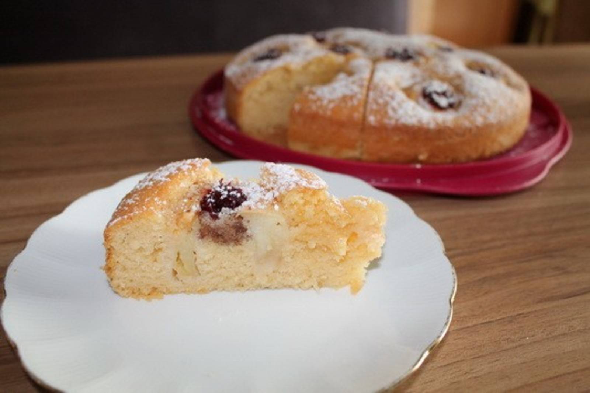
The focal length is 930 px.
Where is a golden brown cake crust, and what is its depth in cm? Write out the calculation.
Location: (393, 101)
Edges: (225, 79), (530, 110)
Size in the image = sqrt((530 - 225)^2 + (110 - 79)^2) = 307 px
Actual size ≈ 22.4 cm
Distance = focal length * actual size / size in the image = 930 * 22.4 / 307 = 67.9 cm
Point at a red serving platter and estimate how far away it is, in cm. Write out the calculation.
Location: (404, 176)
Edges: (194, 126), (551, 164)
Size in the image = sqrt((551 - 194)^2 + (164 - 126)^2) = 359 px
Actual size ≈ 25.3 cm
Distance = focal length * actual size / size in the image = 930 * 25.3 / 359 = 65.5 cm
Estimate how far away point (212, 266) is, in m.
0.53
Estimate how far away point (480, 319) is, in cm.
52.0
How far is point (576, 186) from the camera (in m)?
0.66
